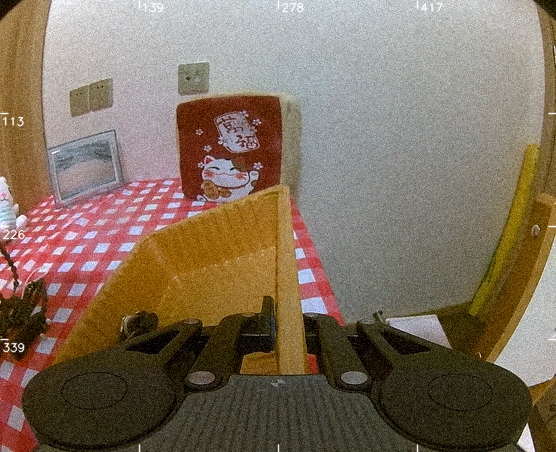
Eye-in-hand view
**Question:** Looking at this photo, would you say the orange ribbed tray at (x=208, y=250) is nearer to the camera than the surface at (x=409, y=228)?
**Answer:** Yes.

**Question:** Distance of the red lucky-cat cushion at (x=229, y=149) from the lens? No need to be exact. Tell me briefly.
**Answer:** 48 centimeters.

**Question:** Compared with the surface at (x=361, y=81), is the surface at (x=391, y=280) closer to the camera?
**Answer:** No.

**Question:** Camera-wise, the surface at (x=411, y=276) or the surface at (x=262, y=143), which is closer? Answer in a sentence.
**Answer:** I'd say the surface at (x=262, y=143).

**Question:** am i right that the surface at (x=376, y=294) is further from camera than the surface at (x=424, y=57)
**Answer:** Yes.

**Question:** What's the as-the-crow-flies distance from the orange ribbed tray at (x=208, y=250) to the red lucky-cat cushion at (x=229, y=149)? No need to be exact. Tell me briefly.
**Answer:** 27 centimeters or so.

